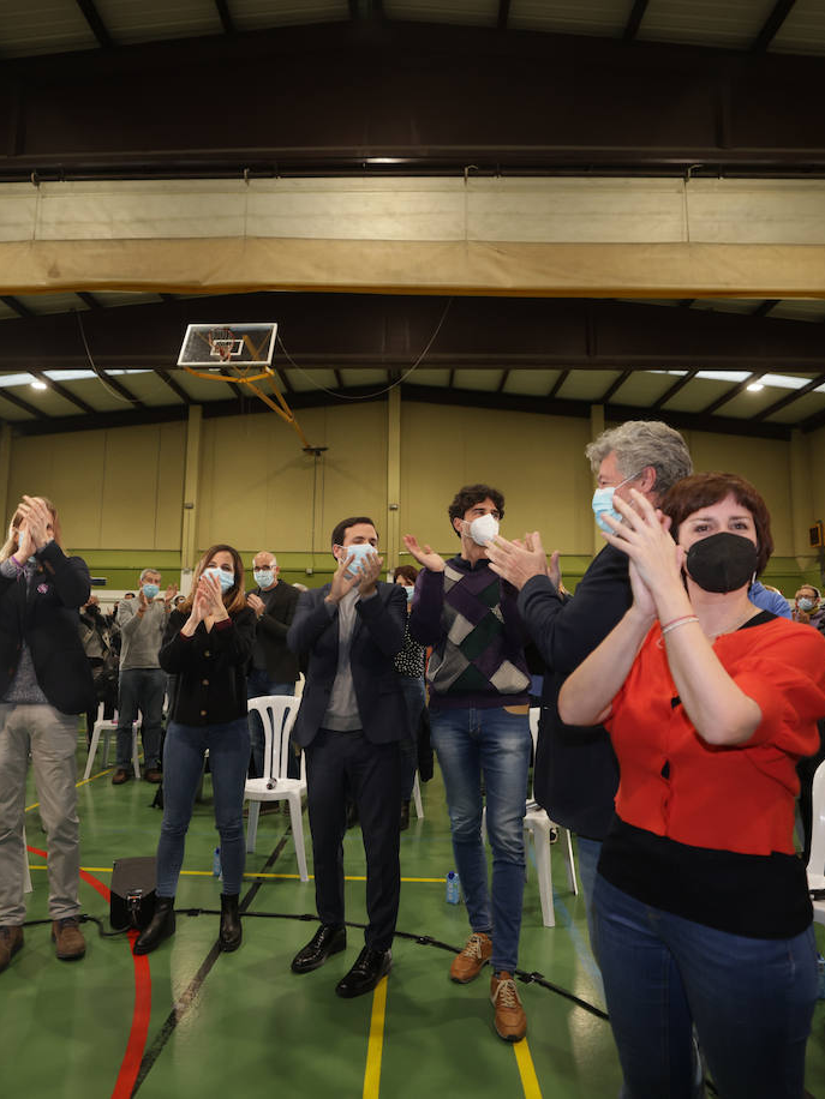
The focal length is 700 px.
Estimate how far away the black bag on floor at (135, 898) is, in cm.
313.7
